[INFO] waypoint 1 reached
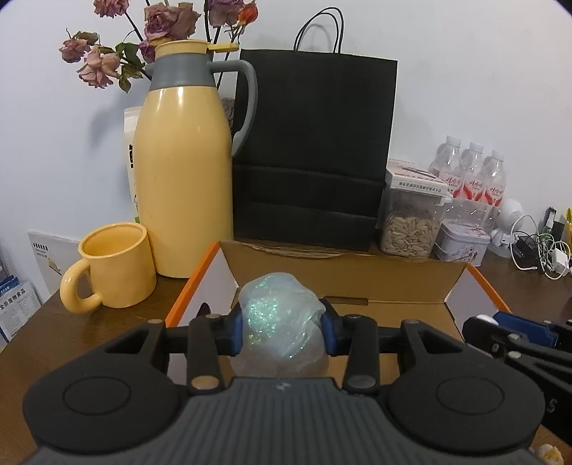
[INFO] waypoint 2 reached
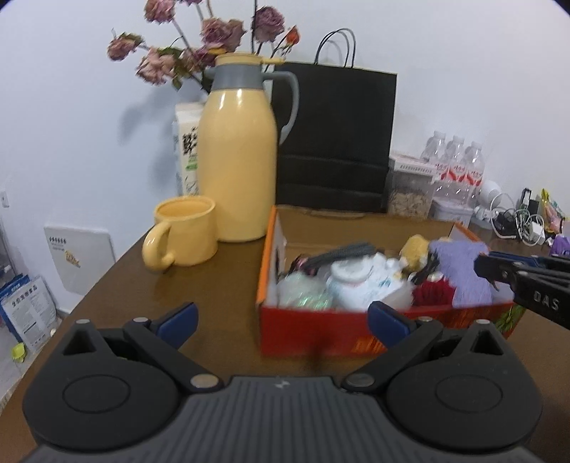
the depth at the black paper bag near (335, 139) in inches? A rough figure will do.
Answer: 20
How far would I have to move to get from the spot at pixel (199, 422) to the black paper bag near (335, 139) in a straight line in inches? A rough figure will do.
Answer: 21
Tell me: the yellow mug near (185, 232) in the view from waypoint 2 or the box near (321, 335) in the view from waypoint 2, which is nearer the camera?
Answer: box
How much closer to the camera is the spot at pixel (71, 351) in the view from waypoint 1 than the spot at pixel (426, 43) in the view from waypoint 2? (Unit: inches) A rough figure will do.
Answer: 10
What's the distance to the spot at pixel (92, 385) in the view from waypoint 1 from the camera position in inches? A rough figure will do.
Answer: 2
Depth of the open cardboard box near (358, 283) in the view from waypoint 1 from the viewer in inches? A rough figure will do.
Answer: 13
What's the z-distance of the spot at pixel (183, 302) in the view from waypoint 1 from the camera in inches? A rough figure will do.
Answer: 8
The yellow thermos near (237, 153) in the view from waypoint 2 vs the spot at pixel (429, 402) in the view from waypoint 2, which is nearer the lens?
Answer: spot at pixel (429, 402) in the view from waypoint 2
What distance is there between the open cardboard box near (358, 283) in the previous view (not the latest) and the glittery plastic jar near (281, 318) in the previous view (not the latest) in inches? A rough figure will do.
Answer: 9
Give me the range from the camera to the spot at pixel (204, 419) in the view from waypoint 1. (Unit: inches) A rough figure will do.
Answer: 2
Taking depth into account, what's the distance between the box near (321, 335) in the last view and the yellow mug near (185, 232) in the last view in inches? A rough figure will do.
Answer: 9
